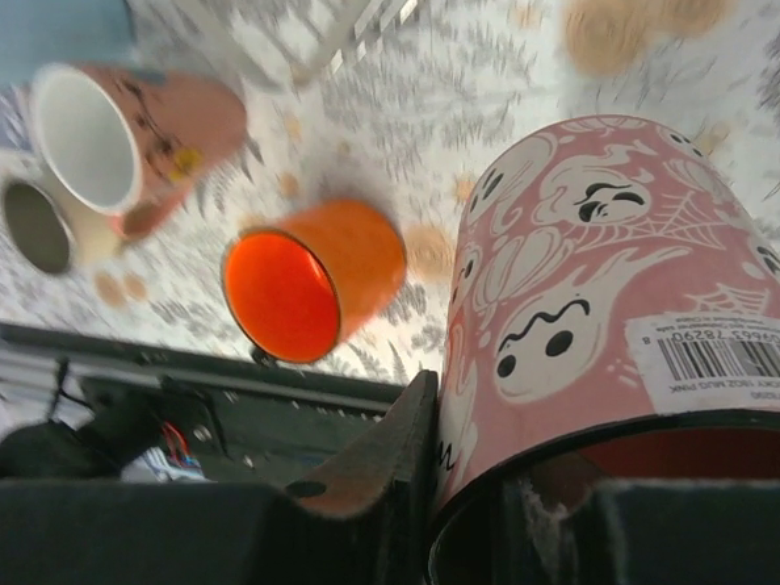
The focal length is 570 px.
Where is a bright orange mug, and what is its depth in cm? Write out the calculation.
Location: (314, 267)
Edges: (242, 328), (382, 215)
Apparent size = √((382 − 242)² + (328 − 215)²) = 180 px
Actual size ≈ 11.6 cm
Distance from the camera = focal length × actual size ÷ apparent size = 570 × 11.6 ÷ 180 = 36.7 cm
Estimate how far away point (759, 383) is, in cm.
7.9
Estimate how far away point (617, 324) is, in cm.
9.1
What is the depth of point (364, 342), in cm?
44.1
